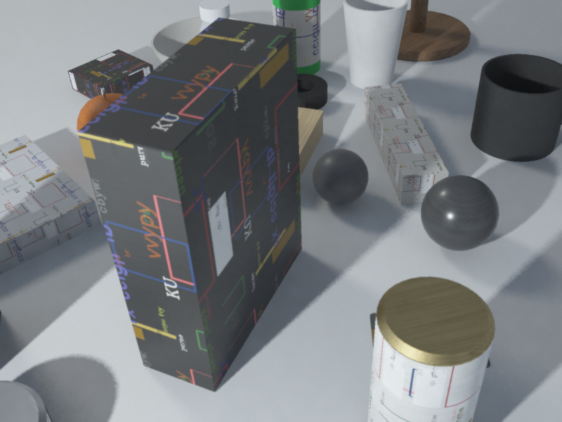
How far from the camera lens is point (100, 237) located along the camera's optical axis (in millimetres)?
612

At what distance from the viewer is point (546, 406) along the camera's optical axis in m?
0.452

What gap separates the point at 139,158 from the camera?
35.1 centimetres

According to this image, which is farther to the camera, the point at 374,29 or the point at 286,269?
the point at 374,29

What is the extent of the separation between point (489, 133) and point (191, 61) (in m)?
0.379

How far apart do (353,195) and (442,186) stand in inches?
3.55

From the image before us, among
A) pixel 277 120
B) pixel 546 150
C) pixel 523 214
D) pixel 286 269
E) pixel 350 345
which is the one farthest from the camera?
pixel 546 150

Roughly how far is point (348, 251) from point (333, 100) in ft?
0.889

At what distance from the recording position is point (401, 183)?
0.618 meters

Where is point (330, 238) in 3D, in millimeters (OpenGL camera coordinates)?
(46, -25, -598)

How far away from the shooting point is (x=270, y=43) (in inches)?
17.14

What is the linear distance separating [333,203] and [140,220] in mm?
274

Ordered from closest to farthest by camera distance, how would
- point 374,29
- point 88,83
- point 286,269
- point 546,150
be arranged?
1. point 286,269
2. point 546,150
3. point 374,29
4. point 88,83

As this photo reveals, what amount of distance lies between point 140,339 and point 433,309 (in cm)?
21.9

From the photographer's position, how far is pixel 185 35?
2.910 feet

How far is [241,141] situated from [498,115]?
35.2 centimetres

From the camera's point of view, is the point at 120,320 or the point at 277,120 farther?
the point at 120,320

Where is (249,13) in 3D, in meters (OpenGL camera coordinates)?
(-0.050, 0.310, -1.012)

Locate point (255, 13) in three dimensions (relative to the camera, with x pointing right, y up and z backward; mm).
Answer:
(-40, 310, -1011)

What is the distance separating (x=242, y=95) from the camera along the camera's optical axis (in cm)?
39.8

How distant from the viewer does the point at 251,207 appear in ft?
1.488

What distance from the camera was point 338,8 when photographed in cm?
101.3
